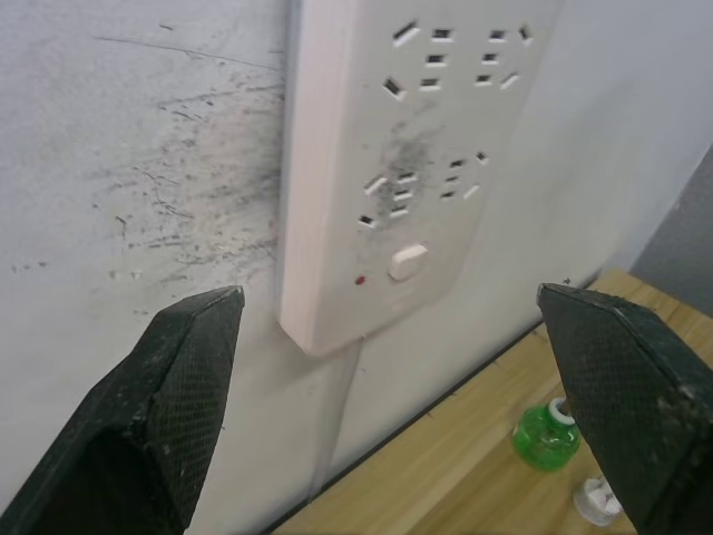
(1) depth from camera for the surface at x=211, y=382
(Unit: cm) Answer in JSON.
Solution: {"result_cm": 8.1}
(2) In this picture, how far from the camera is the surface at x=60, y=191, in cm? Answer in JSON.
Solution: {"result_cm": 10.6}
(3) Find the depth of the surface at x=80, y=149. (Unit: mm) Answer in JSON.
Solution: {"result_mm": 104}
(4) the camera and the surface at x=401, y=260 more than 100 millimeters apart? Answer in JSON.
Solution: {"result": true}
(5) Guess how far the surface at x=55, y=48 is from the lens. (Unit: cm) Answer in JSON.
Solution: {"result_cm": 9.0}
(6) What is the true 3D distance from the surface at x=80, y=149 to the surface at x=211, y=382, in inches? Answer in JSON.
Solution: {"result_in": 2.6}
